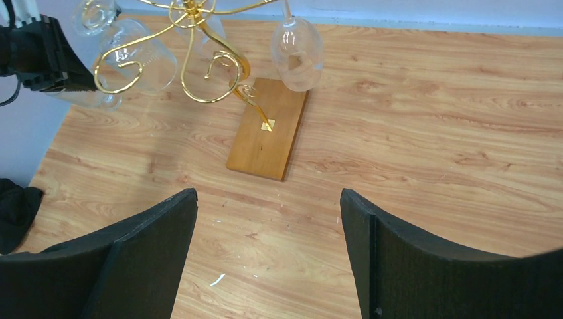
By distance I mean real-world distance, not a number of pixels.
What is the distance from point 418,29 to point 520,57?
0.631ft

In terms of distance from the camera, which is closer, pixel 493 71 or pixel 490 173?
pixel 490 173

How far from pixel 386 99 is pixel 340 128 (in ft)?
0.356

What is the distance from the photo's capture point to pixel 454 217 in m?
0.469

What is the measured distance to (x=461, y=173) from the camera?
48.9cm

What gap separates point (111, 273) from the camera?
75 millimetres

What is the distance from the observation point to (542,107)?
49.6 centimetres

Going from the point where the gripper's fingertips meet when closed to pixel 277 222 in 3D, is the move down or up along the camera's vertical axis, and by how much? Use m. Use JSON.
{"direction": "down", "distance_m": 0.100}

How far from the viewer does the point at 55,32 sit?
41.5 centimetres

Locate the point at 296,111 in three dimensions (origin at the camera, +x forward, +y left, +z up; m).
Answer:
(0.578, -0.036, 0.093)

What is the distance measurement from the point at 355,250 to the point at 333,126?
0.468 metres

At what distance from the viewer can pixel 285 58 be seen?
1.200 ft

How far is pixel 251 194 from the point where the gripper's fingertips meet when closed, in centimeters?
41.8

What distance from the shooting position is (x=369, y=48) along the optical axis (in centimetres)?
61.2

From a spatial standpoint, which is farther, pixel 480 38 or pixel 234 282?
pixel 480 38

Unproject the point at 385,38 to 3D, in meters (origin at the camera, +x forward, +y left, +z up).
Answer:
(0.613, -0.230, 0.258)

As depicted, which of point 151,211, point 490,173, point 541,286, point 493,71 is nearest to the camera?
point 541,286

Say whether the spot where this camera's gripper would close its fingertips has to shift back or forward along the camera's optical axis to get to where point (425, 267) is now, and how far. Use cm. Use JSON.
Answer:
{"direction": "back", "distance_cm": 8.6}

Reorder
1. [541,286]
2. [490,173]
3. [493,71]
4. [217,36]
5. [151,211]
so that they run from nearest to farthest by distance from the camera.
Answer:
[541,286] → [151,211] → [217,36] → [490,173] → [493,71]

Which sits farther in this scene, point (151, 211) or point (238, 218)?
point (238, 218)

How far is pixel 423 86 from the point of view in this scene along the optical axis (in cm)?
55.8

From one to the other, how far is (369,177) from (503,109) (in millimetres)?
269

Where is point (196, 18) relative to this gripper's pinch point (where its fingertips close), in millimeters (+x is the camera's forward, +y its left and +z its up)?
(162, 84, 172)

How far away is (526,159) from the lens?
18.68 inches

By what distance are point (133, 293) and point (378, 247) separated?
0.078m

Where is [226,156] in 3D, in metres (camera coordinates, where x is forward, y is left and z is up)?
(0.601, 0.109, 0.003)

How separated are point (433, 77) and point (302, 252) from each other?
1.390 feet
